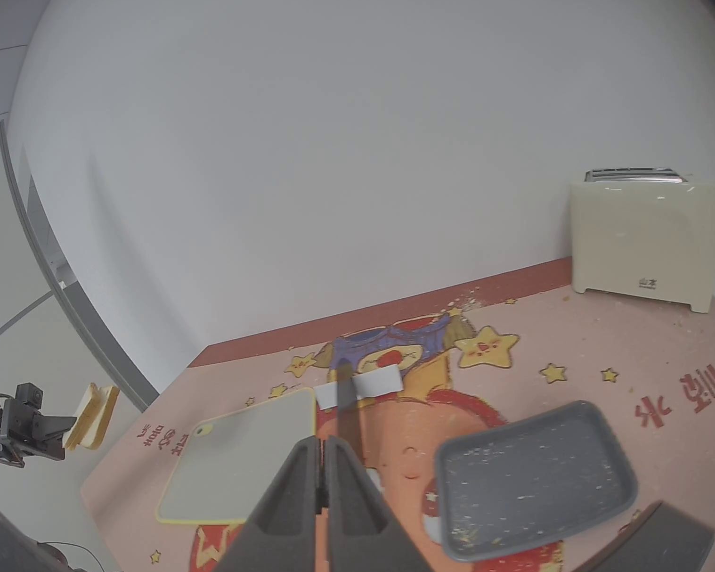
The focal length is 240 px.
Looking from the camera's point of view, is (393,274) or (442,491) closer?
(442,491)

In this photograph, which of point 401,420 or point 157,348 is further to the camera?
point 157,348

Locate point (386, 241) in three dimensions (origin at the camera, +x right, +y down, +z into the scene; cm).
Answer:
(5.7, -8.5, 47.4)

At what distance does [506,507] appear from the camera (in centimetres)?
12.7

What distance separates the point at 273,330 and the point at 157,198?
51.1cm

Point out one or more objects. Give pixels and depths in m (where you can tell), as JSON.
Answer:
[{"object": "knife", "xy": [346, 404], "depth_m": 0.250}, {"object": "cutting board", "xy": [248, 455], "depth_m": 0.257}, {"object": "toaster", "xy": [641, 236]}, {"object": "plate", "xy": [530, 480]}]

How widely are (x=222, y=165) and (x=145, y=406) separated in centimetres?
68.0

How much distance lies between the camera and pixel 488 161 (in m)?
0.375

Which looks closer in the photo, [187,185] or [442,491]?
[442,491]

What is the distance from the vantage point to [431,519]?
0.464 feet

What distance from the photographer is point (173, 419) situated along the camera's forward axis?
15.40 inches

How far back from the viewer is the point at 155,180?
511 millimetres

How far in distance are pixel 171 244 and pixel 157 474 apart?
602 millimetres

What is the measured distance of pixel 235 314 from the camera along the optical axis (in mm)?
646

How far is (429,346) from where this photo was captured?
34.9 cm

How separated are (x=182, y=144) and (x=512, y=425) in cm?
77.8

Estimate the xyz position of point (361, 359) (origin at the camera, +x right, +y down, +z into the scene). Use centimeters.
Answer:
(0.7, 11.7, 37.8)

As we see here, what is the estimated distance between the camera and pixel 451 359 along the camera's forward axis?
0.307 metres
